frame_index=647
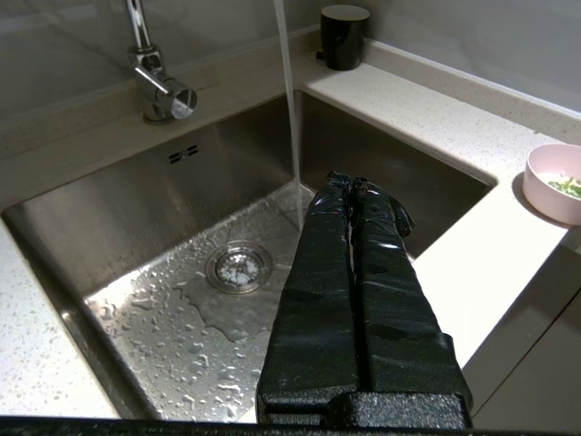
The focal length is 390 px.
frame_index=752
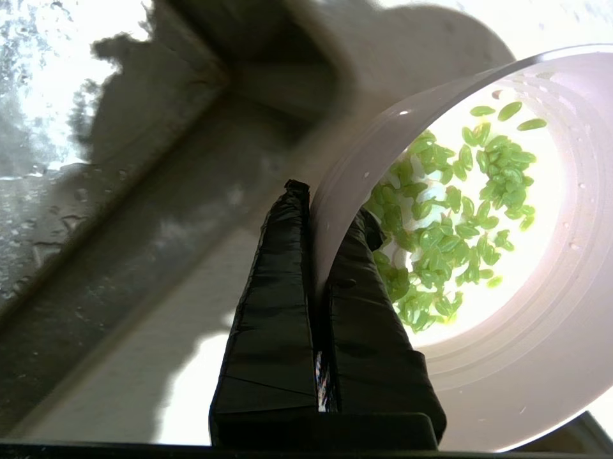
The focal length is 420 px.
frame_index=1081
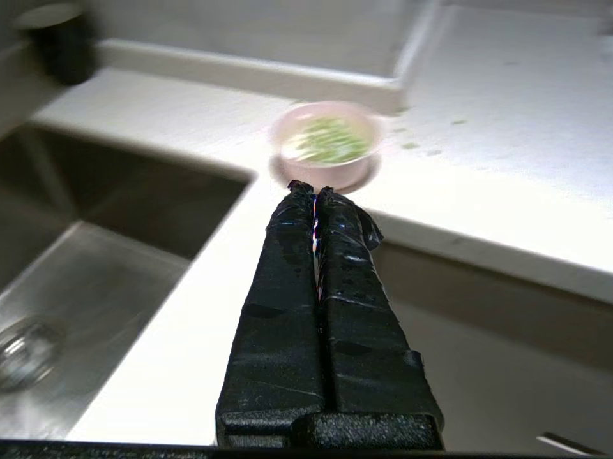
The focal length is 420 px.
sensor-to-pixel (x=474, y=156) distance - 49.4 cm.
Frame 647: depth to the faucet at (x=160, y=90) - 53.6 cm.
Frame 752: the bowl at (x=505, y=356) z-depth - 17.9 cm.
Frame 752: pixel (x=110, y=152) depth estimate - 33.5 cm.
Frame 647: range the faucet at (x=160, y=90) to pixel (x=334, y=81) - 33.1 cm.
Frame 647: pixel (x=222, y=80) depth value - 72.2 cm.
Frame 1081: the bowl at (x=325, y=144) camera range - 46.8 cm.
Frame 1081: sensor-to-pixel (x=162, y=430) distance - 27.7 cm.
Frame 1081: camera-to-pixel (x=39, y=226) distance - 65.2 cm.
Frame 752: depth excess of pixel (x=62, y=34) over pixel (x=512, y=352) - 11.3 cm.
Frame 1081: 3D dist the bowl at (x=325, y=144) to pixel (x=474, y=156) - 17.3 cm.
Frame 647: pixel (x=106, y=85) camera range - 60.4 cm.
